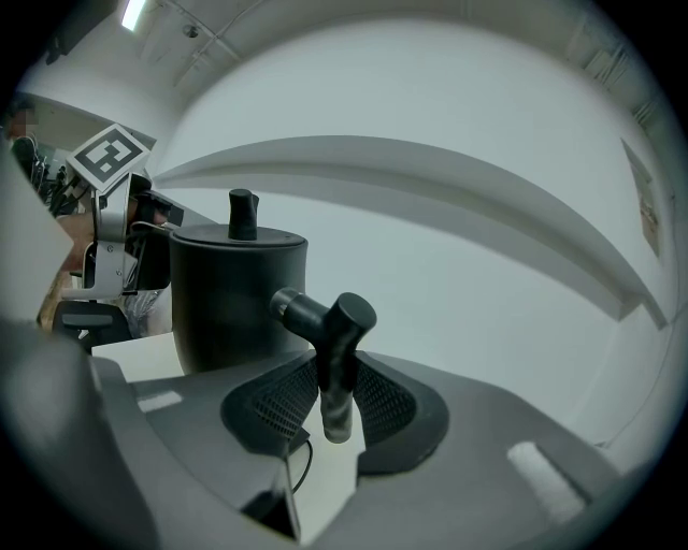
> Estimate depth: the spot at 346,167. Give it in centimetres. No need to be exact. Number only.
55
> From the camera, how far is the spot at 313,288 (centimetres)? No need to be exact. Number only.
59
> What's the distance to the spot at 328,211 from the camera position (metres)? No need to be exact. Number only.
0.57
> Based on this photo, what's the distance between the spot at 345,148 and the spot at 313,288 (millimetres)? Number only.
488
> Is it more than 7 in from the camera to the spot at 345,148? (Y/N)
Y
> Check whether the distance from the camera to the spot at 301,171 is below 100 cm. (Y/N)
Y
